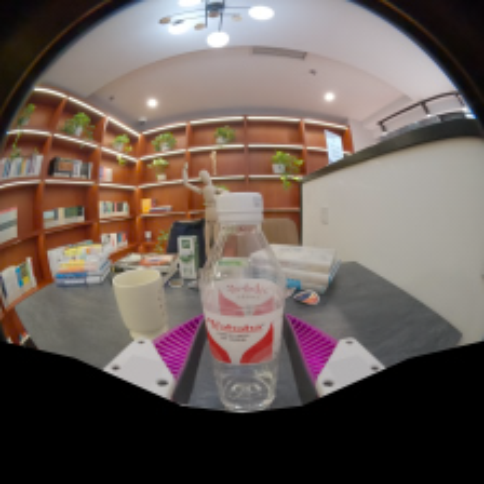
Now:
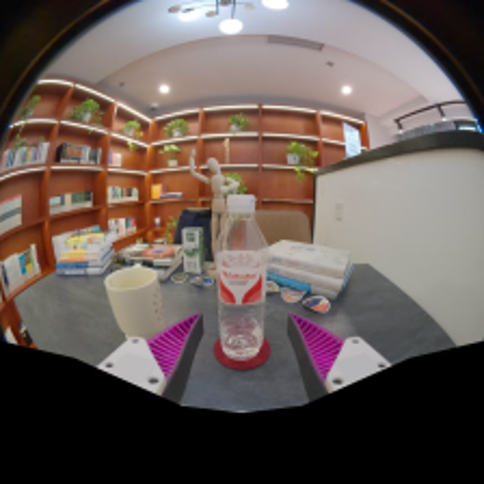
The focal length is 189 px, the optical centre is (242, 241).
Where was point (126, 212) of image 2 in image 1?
[117, 227]
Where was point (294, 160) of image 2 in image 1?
[280, 169]
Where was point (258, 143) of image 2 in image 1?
[244, 154]
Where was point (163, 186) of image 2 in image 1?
[152, 201]
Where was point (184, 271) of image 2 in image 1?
[181, 276]
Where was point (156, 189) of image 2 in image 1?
[146, 203]
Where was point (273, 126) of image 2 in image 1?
[258, 137]
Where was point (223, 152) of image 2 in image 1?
[210, 164]
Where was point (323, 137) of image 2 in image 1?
[307, 145]
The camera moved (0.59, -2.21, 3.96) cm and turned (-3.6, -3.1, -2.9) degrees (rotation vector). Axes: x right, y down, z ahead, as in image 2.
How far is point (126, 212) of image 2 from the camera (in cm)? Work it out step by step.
Match in image 1: (117, 227)
Lens distortion: too large to triangulate
Depth ≈ 222.2 cm
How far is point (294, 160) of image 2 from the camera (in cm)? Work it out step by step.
Match in image 1: (280, 169)
Lens distortion: too large to triangulate
Depth ≈ 209.9 cm
